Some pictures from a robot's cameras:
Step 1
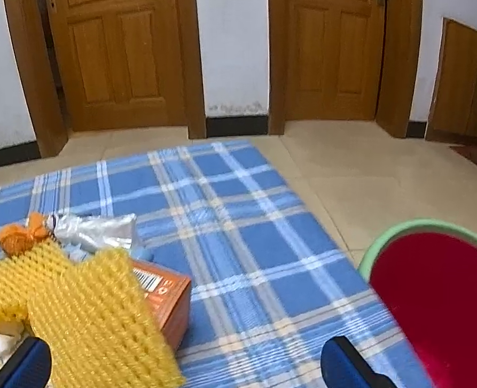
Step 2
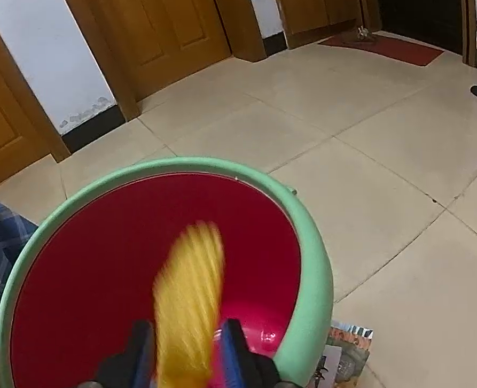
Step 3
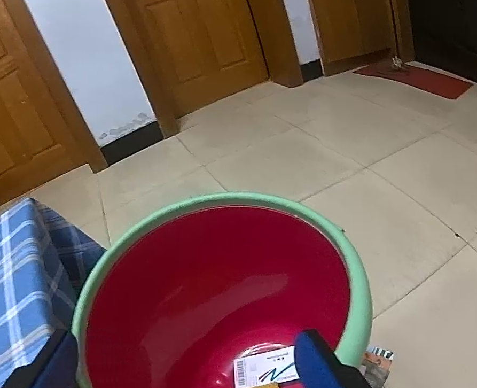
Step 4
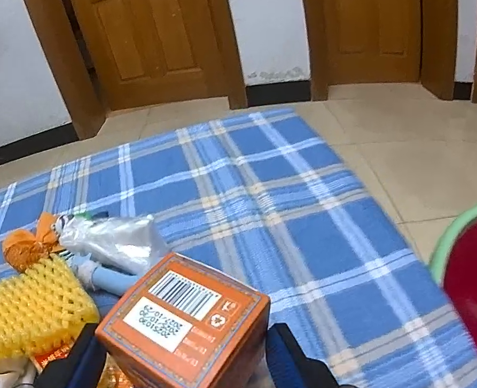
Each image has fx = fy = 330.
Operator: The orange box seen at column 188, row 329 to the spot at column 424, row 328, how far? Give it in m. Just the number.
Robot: 0.14
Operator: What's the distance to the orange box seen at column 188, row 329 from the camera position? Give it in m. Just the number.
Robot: 0.09
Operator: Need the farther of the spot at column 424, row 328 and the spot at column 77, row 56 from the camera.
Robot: spot at column 77, row 56
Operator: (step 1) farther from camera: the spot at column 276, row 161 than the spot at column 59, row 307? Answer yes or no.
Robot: yes
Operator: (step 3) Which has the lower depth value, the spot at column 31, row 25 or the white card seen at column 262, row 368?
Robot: white card seen at column 262, row 368
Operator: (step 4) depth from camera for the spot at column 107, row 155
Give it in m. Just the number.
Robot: 0.35
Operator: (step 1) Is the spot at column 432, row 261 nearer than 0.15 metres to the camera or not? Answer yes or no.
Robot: no
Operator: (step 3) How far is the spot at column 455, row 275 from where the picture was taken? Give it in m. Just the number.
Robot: 0.74
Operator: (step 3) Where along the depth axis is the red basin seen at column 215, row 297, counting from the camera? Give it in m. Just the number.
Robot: 0.39
